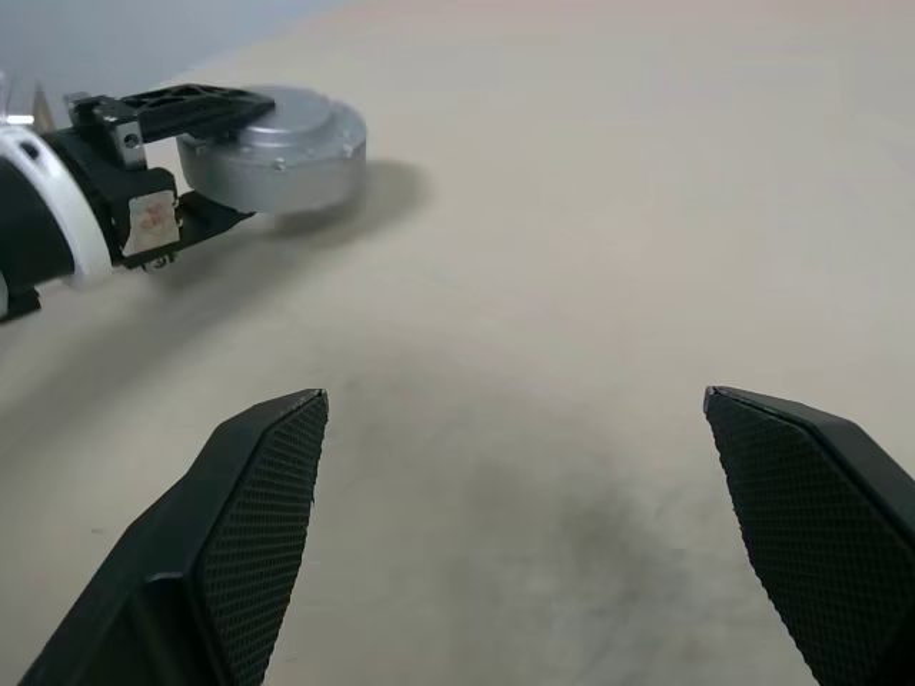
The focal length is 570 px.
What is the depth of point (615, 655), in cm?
13.9
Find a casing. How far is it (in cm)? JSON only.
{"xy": [270, 142], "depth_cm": 24.5}
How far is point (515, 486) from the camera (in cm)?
17.5
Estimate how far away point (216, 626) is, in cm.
6.0
